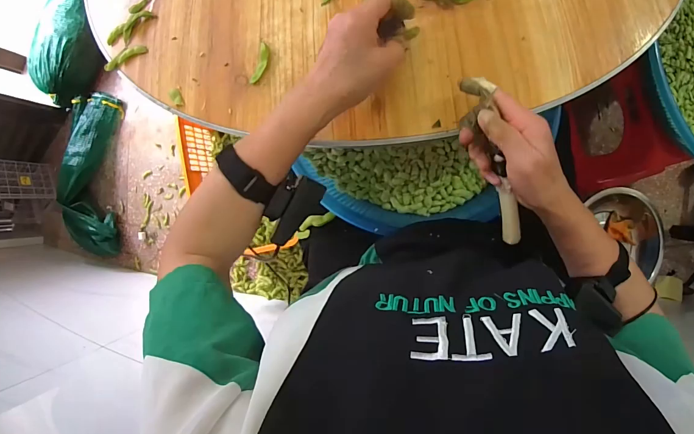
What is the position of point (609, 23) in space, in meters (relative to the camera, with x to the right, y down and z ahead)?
(0.306, -0.220, 0.315)

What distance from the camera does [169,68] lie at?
0.423 m

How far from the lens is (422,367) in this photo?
0.684ft

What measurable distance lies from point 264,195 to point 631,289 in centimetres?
38.0

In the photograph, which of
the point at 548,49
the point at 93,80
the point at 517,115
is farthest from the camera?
the point at 93,80

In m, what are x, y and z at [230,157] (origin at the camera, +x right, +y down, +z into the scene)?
(-0.105, -0.051, 0.322)

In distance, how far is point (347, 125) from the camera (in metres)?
0.387

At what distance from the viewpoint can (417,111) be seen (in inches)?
14.51

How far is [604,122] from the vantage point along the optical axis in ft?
3.256

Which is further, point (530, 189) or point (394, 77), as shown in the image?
point (394, 77)

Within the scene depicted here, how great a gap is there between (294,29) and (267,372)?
35.4 cm

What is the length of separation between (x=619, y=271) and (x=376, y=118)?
0.302 metres

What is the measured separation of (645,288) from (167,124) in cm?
149.9

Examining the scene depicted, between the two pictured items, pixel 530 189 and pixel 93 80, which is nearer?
pixel 530 189

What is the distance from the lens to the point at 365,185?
1.894 ft

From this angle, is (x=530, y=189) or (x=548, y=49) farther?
(x=548, y=49)

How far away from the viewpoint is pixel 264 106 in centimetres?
40.1

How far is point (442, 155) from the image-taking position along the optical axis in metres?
0.564

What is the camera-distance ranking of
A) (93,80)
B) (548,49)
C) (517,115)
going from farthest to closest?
(93,80), (548,49), (517,115)

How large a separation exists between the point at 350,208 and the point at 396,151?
0.404ft

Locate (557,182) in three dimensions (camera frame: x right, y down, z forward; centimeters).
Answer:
(17.9, -2.6, 28.4)

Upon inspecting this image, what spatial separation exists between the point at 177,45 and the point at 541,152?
446 millimetres

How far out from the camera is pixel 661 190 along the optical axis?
969 mm
